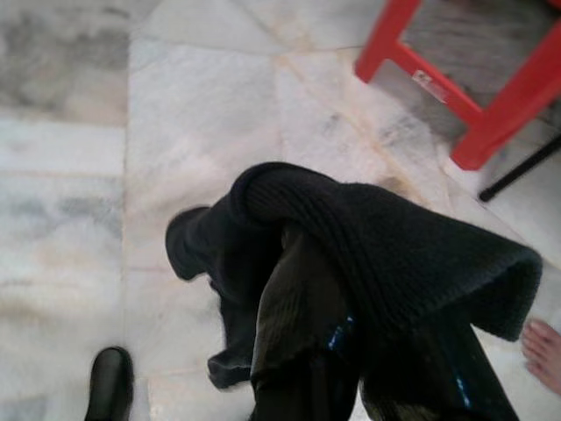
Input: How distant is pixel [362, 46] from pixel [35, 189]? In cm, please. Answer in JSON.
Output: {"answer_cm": 74.5}
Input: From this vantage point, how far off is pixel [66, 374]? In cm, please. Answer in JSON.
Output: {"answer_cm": 60.2}
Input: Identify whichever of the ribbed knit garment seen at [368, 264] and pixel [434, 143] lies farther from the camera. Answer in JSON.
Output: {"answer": "pixel [434, 143]"}
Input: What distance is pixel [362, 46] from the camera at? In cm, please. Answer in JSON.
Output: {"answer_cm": 79.0}
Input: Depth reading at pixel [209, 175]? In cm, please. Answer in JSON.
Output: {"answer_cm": 69.6}
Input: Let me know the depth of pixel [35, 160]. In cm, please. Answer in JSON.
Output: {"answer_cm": 70.2}
